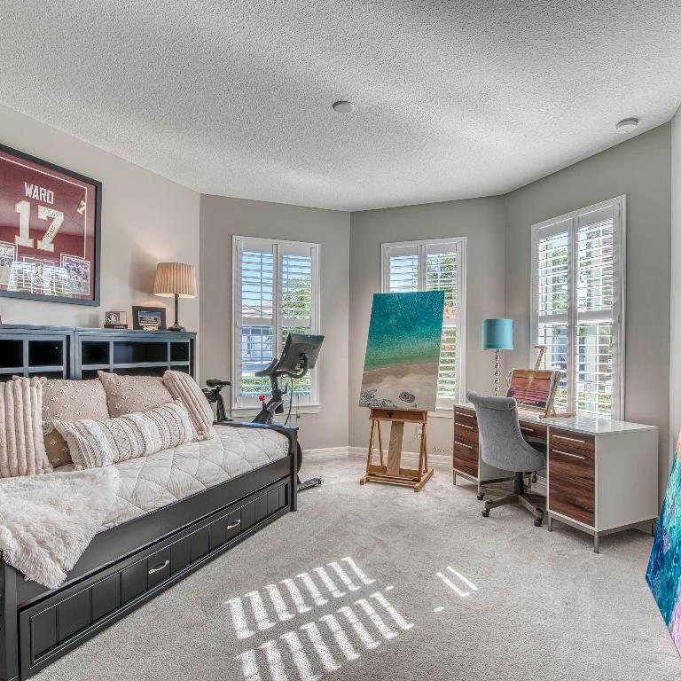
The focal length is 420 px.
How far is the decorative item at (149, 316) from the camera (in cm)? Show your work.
Opposite edges: (132, 318), (165, 318)
Real size ~ 27.8 cm
Size in the image = 165 - 132 = 33 px
Distance from the camera = focal length * real size / size in the image = 420 * 27.8 / 33 = 353.8 cm
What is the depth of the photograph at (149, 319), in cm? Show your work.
Opposite edges: (132, 318), (165, 318)
Real size ~ 27.6 cm
Size in the image = 165 - 132 = 33 px
Distance from the camera = focal length * real size / size in the image = 420 * 27.6 / 33 = 351.3 cm
